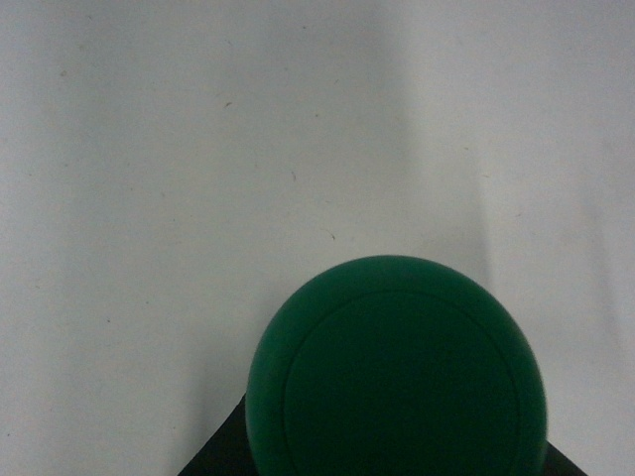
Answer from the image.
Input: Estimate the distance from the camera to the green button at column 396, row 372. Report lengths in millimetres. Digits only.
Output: 63
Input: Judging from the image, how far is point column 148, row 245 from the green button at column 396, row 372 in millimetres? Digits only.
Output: 99
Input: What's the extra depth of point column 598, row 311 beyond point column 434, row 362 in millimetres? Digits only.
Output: 62
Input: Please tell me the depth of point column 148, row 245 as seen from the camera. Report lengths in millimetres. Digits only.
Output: 130
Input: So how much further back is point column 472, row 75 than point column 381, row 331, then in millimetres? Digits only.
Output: 78
